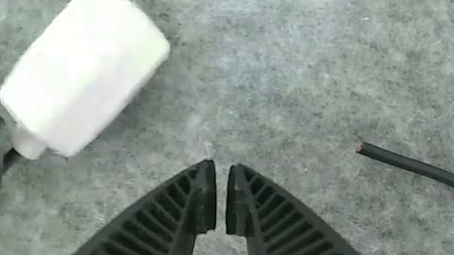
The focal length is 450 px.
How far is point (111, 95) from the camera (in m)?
0.138
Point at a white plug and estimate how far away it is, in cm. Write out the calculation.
Position in the image: (100, 48)
Edge pixels: (14, 147), (139, 8)
Size in pixels = √((139 − 14)² + (147 − 8)²) = 187 px
Physical size ≈ 5.7 cm
Distance from the camera = focal length × physical size ÷ size in pixels = 450 × 5.7 ÷ 187 = 13.7 cm
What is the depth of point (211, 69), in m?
0.165
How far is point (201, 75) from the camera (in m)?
0.165
